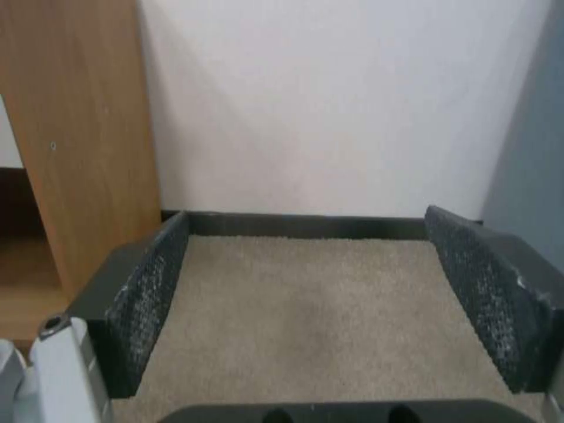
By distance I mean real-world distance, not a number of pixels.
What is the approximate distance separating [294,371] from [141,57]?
0.550 metres

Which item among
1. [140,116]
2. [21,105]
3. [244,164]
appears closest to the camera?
[21,105]

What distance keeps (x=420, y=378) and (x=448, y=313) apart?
0.534 feet

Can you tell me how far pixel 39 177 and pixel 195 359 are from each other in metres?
0.315

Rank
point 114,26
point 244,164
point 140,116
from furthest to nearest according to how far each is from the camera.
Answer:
1. point 244,164
2. point 140,116
3. point 114,26

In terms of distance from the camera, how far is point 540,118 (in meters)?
0.601

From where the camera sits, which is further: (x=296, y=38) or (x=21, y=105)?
(x=296, y=38)

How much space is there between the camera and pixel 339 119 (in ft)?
2.182

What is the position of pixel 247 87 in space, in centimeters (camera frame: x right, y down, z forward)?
(-7.7, -20.4, 62.6)

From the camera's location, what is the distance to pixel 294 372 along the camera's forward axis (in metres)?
0.507

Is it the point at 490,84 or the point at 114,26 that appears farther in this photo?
the point at 490,84

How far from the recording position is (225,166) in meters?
0.695

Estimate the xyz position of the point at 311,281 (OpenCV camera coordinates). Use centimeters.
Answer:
(6.7, 12.2, 66.7)

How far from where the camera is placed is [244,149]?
2.234 ft

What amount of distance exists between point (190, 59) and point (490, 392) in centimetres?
74.3

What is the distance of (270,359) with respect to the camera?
0.520 metres

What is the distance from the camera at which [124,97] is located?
518mm

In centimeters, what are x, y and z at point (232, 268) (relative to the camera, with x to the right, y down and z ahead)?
(-11.7, 10.2, 67.8)

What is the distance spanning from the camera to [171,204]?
2.383 feet

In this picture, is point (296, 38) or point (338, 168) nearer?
point (296, 38)

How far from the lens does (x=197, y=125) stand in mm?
653

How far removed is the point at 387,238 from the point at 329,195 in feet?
0.639

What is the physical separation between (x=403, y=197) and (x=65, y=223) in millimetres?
718
